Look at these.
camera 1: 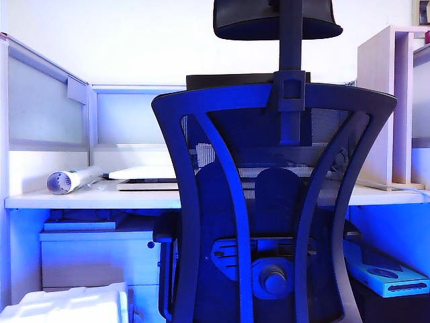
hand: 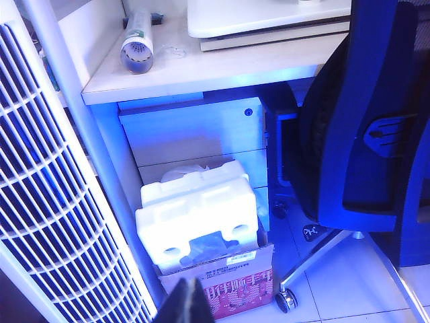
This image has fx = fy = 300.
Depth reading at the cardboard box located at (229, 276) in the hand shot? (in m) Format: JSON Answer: {"answer_m": 0.836}
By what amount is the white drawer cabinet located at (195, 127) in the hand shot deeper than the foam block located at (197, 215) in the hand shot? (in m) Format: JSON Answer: {"answer_m": 0.142}
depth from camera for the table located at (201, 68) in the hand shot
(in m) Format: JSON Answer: {"answer_m": 0.630}
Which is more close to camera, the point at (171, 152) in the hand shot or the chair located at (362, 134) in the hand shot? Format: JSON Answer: {"answer": "chair located at (362, 134) in the hand shot"}
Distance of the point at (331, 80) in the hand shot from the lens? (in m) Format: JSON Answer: {"answer_m": 0.553}
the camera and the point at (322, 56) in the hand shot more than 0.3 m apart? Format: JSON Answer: {"answer": true}
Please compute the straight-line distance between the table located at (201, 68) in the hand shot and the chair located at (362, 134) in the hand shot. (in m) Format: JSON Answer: {"answer_m": 0.337}
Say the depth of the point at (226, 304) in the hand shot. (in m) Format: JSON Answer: {"answer_m": 0.940}
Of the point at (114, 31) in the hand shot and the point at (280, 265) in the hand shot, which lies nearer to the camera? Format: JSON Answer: {"answer": "point at (114, 31) in the hand shot"}
